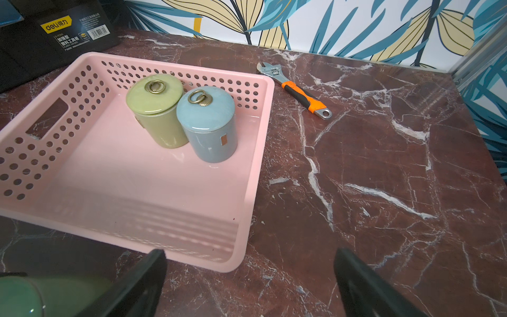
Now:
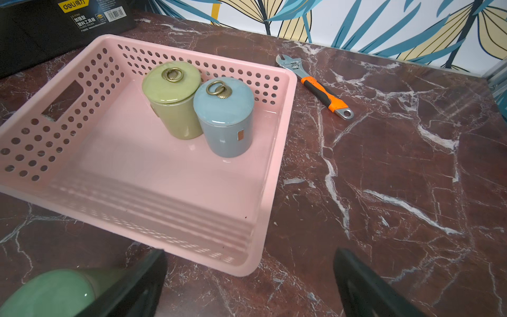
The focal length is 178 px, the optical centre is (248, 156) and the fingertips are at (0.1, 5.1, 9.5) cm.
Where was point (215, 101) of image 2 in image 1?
[196, 109]
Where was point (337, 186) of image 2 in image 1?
[320, 182]
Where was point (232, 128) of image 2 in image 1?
[215, 134]
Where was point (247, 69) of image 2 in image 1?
[228, 78]
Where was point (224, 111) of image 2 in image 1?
[206, 118]
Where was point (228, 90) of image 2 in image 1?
[208, 98]
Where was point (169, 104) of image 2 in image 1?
[153, 114]
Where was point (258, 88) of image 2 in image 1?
[240, 94]
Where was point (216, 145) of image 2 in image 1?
[202, 152]
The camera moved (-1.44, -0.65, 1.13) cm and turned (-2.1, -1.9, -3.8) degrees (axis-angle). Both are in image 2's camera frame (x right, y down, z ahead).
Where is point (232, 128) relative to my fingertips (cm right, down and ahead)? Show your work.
Match in image 1: (215, 134)
Lens distortion: small
With the camera's turn undone = (215, 134) rotated by (2.1, 1.9, 3.8) degrees = (223, 126)
Disparity in x = 223 − 232 = -9 px, too small to triangulate
Depth ≈ 22.7 cm
Right of the camera ≈ -2.1 cm
Down from the camera ≈ -3.2 cm
Offset = (right, down, depth) − fingertips = (-2.1, -3.2, 22.7) − (0.1, 5.1, 9.5) = (-2.2, -8.3, 13.2) cm
Between the fingers? no
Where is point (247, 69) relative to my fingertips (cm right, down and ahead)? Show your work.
Match in image 1: (228, 78)
Lens distortion: small
With the camera's turn undone = (228, 78) rotated by (2.1, 1.9, 3.8) degrees = (239, 69)
Disparity in x = 239 − 247 = -8 px, too small to triangulate
Depth ≈ 28.0 cm
Right of the camera ≈ -0.2 cm
Down from the camera ≈ -12.6 cm
Offset = (right, down, depth) − fingertips = (-0.2, -12.6, 28.0) − (0.1, 5.1, 9.5) = (-0.3, -17.7, 18.5) cm
Between the fingers? no
